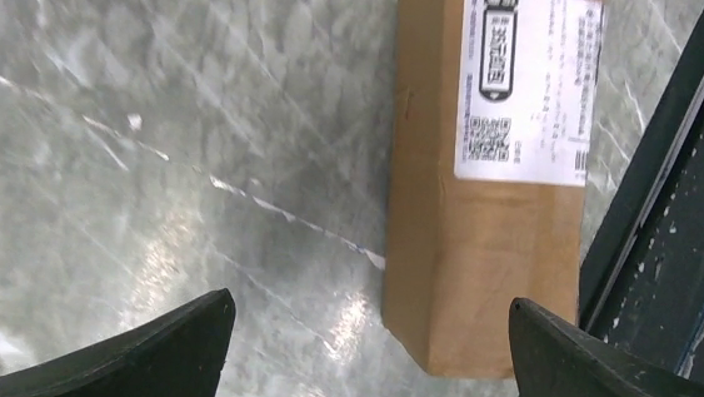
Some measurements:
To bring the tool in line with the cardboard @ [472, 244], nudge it right.
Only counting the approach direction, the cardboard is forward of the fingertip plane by 2 inches.
